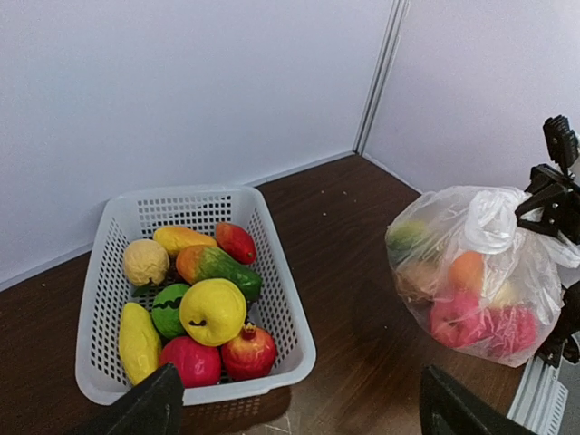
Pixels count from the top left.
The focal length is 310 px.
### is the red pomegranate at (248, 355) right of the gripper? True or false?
False.

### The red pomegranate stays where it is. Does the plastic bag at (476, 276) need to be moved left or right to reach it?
left

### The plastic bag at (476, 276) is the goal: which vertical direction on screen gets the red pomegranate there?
up

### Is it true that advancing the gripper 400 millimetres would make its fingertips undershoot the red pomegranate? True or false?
False.

